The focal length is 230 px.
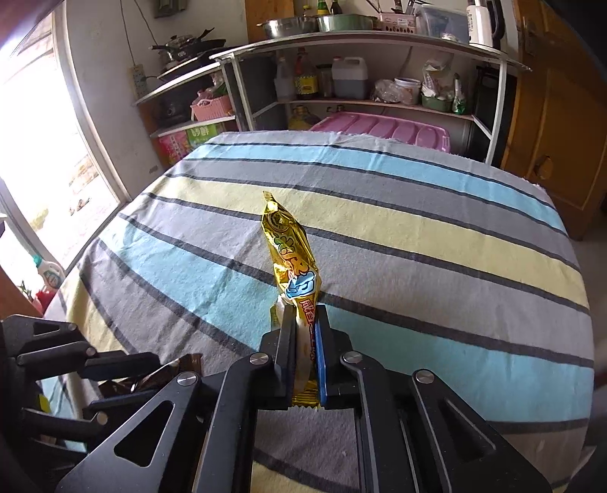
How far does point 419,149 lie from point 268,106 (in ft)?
3.167

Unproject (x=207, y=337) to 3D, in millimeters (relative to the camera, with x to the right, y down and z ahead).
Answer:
(-60, 53, 134)

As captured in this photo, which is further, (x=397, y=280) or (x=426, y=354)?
(x=397, y=280)

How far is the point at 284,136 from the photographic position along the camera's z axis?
1.059ft

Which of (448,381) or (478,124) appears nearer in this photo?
(448,381)

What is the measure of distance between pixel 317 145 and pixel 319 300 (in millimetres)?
225

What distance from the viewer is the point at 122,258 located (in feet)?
0.654

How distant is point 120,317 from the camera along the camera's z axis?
151 mm

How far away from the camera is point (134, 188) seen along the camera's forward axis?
110.1cm

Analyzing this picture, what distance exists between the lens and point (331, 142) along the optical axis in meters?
0.287

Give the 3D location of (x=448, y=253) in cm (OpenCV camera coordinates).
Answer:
(10.9, -0.1, 14.9)

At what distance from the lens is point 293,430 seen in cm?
9.4

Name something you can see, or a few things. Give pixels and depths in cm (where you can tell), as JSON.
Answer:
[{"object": "yellow wrapper", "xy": [290, 253], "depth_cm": 12.9}, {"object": "metal shelf rack", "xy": [380, 49]}]

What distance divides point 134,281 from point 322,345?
0.185 meters

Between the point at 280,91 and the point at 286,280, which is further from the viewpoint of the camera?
the point at 280,91

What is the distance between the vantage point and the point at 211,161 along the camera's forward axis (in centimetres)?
31.2

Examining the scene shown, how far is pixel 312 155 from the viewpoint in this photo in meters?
0.269

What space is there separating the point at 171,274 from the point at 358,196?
0.177 meters
